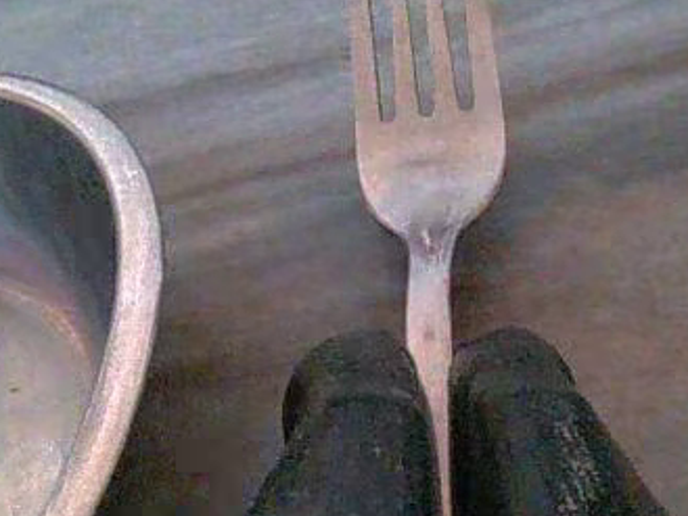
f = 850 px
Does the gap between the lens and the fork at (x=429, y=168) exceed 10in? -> no
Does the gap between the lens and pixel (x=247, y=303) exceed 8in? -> no
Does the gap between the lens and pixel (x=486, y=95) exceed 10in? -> no
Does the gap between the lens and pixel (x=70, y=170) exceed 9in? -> no
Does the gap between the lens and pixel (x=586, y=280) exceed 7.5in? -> no
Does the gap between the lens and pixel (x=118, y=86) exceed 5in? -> yes
